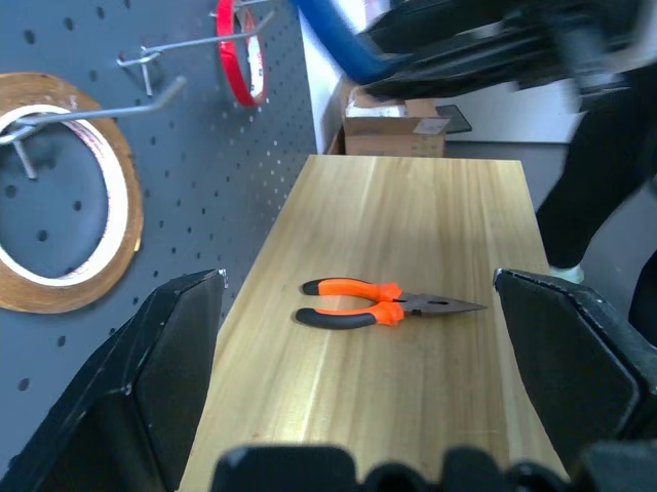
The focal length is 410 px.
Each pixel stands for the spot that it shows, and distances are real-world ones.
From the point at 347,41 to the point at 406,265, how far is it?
0.876ft

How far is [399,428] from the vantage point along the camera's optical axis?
0.278m

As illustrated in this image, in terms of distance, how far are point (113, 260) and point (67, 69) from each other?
0.305 feet

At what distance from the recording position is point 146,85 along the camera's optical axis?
0.234 meters

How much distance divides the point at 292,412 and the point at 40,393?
0.526 ft

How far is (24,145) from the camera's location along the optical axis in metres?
0.163

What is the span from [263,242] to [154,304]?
1.176 ft

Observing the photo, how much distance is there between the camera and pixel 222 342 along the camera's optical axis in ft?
1.116

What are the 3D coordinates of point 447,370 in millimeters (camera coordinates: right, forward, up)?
(92, 310, -95)

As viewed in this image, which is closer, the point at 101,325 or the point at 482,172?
the point at 101,325

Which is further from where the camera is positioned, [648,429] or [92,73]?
[92,73]

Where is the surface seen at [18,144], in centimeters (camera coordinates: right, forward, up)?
(-12.3, 15.7, 4.2)

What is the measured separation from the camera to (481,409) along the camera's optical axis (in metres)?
0.285

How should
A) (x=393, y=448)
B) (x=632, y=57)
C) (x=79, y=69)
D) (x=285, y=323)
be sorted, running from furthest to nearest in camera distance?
1. (x=285, y=323)
2. (x=393, y=448)
3. (x=79, y=69)
4. (x=632, y=57)

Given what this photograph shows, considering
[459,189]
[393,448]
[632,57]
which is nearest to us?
[632,57]

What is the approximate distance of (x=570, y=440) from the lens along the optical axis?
0.247 ft

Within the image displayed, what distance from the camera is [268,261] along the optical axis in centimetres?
41.4

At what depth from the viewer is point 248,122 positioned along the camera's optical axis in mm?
377

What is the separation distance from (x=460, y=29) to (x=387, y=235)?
0.939ft

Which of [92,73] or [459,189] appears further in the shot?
[459,189]

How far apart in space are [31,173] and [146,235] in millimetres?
83

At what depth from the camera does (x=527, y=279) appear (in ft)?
0.307

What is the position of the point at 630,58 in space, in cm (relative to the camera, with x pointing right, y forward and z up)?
(11.2, 14.6, 7.0)
